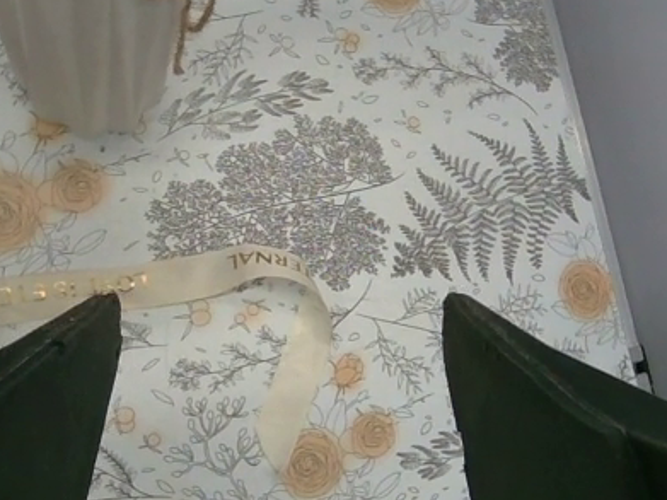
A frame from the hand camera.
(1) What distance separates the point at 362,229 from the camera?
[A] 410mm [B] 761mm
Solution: A
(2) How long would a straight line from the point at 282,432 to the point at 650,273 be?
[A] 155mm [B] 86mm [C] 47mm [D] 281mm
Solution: D
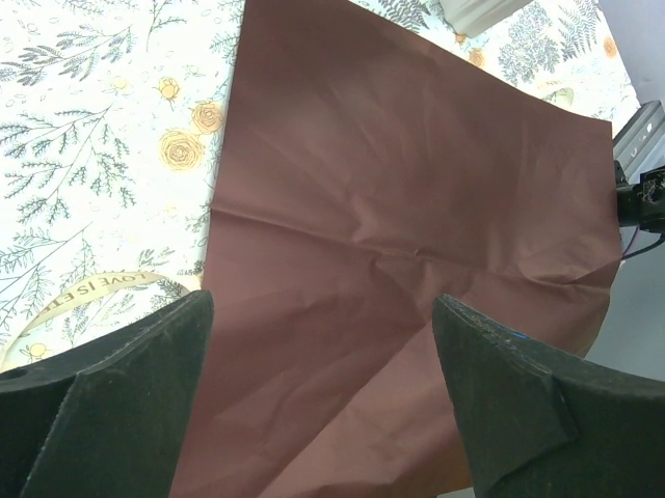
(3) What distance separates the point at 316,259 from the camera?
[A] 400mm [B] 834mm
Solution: A
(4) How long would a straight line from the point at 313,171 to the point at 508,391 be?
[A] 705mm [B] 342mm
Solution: B
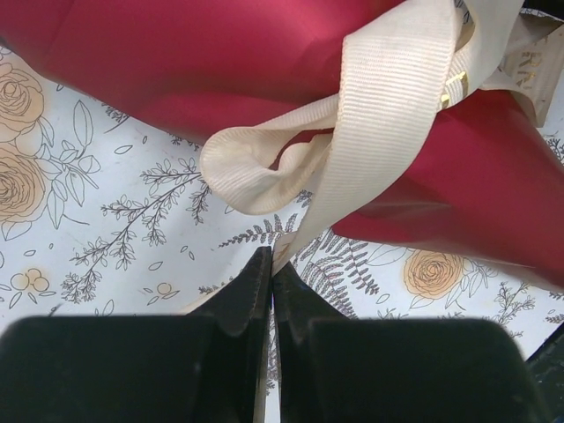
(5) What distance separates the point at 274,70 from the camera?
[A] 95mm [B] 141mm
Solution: A
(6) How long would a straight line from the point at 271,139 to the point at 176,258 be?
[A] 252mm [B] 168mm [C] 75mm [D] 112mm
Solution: D
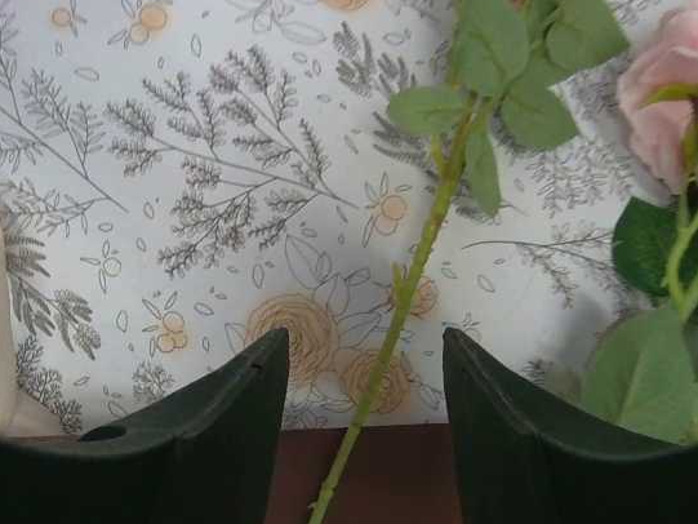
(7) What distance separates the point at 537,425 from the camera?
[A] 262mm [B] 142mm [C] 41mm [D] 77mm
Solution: D
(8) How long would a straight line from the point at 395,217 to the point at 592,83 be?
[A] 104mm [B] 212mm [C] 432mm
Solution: A
